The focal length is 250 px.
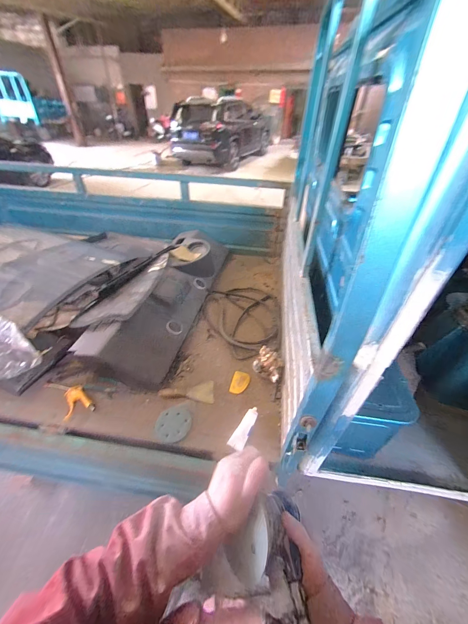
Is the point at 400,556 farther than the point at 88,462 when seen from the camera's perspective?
Yes

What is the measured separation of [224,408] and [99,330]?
589mm

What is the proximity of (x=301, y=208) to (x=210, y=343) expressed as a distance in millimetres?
763

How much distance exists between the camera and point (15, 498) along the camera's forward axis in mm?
1303

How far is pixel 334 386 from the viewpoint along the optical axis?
0.494 m

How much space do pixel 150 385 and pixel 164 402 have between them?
0.091m

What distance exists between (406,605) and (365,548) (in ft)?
0.693

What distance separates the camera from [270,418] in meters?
0.884

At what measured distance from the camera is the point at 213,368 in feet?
3.423

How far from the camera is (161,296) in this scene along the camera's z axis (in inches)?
45.87

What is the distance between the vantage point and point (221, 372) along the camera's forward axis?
3.359 ft

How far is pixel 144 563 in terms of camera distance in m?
0.312

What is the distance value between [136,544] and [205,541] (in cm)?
9.0

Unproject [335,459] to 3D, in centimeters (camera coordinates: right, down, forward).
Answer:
(41.3, 59.8, 100.8)

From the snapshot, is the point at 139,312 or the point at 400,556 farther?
the point at 400,556

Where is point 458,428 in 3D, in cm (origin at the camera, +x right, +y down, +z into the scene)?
(105.4, 54.8, 116.7)

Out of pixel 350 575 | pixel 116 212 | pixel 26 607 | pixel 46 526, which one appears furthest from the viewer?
pixel 116 212

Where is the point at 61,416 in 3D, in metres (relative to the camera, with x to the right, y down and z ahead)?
(-0.610, 0.369, 0.881)

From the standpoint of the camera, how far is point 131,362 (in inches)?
37.87

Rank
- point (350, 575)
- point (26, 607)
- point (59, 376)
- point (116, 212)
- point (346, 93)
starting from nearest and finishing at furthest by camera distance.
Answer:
point (26, 607) < point (346, 93) < point (59, 376) < point (350, 575) < point (116, 212)

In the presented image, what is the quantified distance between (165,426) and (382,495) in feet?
3.958

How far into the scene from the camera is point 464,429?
1154 millimetres

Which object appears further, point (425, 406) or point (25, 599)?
point (425, 406)
